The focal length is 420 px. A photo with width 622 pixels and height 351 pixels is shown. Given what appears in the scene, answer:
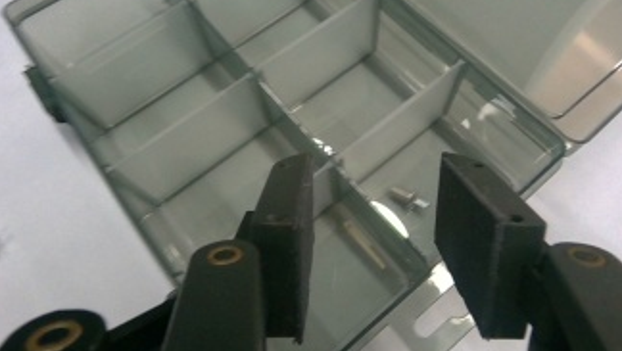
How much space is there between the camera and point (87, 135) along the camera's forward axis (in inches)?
6.58

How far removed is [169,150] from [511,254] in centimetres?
12.8

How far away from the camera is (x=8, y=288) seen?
181 millimetres

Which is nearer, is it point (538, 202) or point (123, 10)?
point (538, 202)

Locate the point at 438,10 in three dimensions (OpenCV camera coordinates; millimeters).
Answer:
(67, -86, 213)

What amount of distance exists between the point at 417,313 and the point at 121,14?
0.213 m

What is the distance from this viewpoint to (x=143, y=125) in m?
0.202

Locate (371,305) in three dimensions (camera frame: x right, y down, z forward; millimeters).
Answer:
(24, 51, 162)

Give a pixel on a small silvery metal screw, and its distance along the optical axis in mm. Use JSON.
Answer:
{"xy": [407, 198], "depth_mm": 177}

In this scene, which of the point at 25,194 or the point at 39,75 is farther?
the point at 25,194

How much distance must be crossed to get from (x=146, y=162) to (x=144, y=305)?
60 millimetres

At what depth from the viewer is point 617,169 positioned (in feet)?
0.570

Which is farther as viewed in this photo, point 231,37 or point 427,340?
point 231,37

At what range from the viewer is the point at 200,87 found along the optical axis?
8.15 inches

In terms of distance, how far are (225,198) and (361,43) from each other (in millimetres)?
94

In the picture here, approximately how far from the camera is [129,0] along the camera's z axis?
0.764 ft

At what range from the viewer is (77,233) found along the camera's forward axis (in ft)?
0.614

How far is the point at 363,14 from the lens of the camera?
17.5cm
